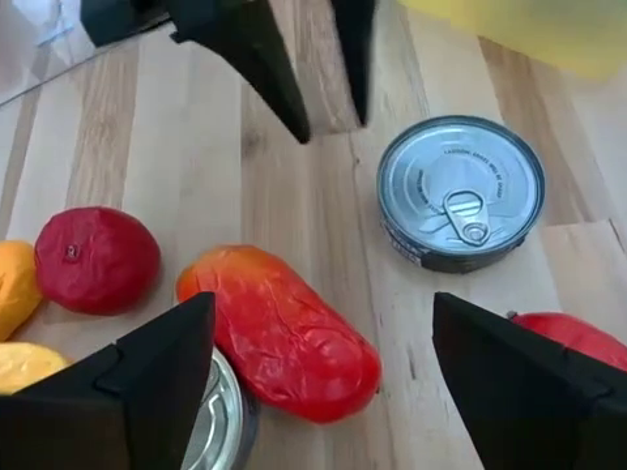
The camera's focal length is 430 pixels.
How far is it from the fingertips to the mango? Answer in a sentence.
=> The gap between the jaw tips and the mango is about 89 millimetres.
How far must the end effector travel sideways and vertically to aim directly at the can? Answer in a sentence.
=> The end effector points straight at the can after shifting 81 millimetres right and 0 millimetres up.
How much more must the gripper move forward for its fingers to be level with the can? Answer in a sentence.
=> Measured along the approach axis, the fingertips are short of the can by 124 millimetres.
